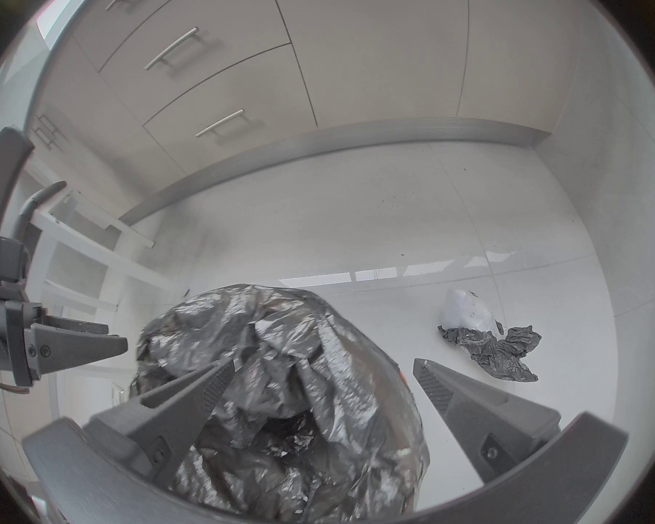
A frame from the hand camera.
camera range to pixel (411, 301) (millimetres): 330
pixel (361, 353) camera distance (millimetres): 88
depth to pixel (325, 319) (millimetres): 100
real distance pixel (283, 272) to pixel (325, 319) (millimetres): 323
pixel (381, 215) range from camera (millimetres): 420
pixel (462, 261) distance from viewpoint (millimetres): 338
